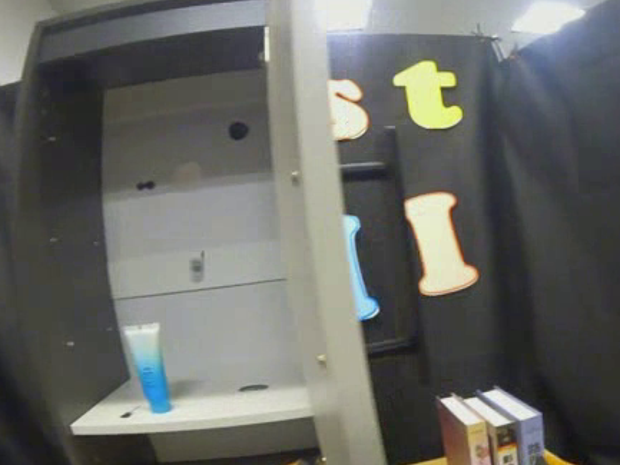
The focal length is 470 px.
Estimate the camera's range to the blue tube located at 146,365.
22.1 in

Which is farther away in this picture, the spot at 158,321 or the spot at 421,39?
the spot at 421,39

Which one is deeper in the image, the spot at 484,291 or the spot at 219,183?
the spot at 484,291

